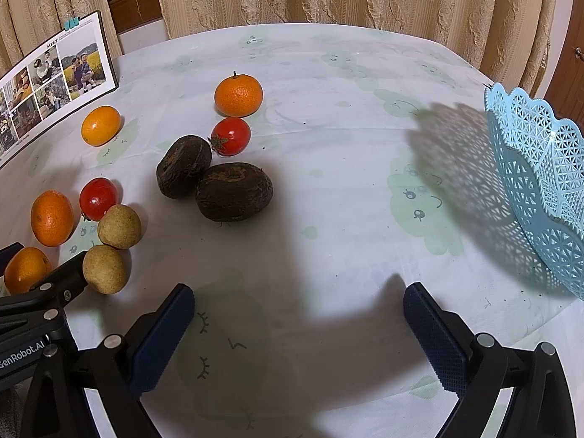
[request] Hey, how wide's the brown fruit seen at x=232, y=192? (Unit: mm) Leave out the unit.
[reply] 40
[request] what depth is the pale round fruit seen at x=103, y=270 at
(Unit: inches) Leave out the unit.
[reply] 3.9
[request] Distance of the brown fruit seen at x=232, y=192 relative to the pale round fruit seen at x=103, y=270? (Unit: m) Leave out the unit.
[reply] 0.078
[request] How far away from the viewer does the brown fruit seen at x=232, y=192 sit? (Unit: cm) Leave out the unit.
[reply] 12.3
